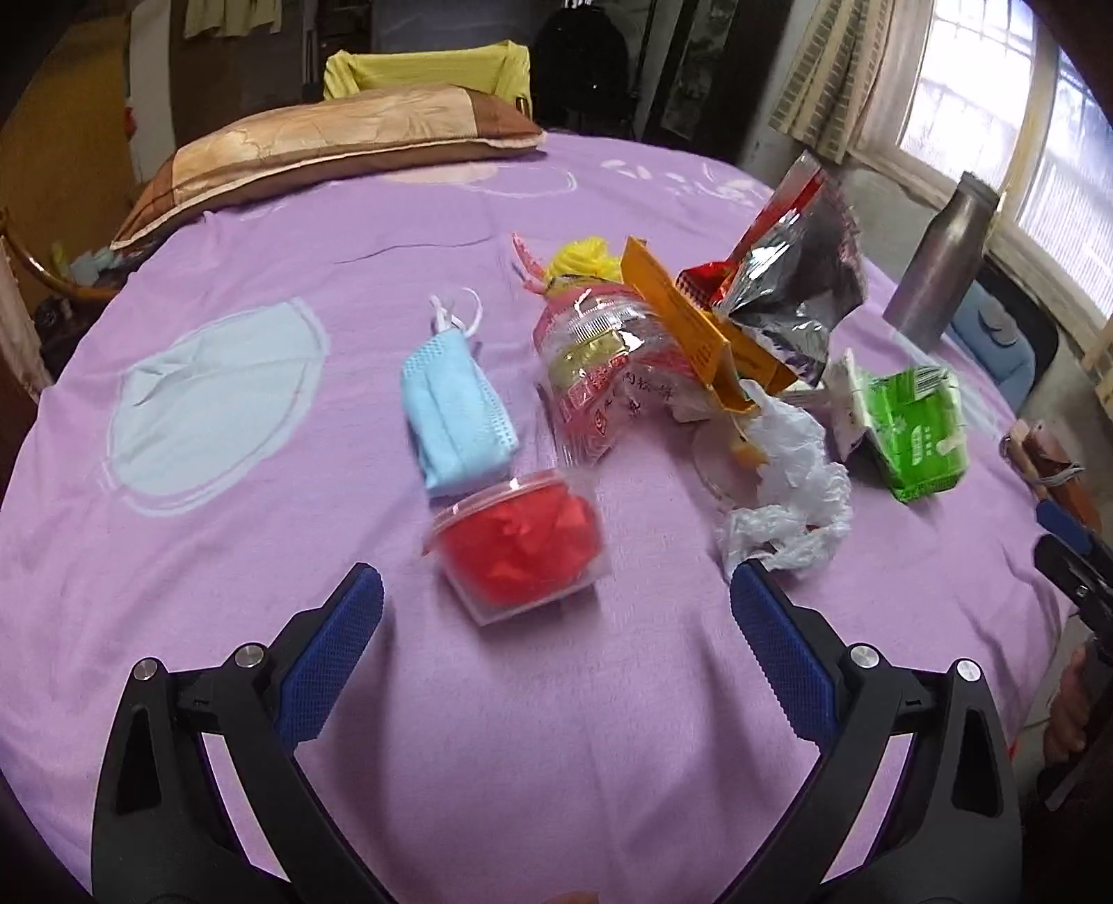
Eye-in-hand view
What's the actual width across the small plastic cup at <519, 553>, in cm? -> 4.6 cm
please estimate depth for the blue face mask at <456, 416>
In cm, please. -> 14.6 cm
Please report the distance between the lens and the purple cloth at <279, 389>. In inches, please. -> 7.2 in
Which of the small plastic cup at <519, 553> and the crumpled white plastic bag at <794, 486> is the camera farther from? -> The crumpled white plastic bag
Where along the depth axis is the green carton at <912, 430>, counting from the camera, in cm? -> 19.0 cm
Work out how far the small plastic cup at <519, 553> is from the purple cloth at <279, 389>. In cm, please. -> 16.3 cm
